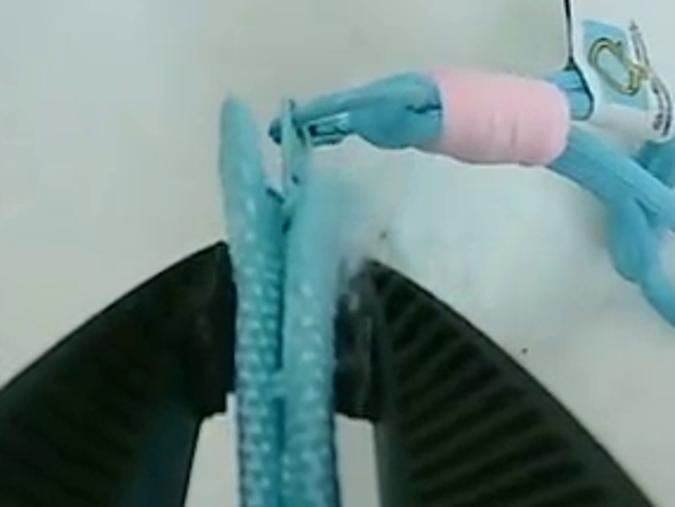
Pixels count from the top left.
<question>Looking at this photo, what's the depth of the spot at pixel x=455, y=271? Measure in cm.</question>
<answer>30.1cm.</answer>
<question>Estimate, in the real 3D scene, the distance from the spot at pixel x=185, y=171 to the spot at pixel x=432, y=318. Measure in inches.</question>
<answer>9.6in.</answer>
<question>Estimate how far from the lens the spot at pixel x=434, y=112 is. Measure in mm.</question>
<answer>153mm.</answer>
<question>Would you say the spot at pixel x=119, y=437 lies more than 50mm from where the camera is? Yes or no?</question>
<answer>Yes.</answer>
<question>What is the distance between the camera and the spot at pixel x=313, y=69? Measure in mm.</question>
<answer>322mm.</answer>
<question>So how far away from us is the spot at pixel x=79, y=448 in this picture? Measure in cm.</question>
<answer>10.1cm.</answer>
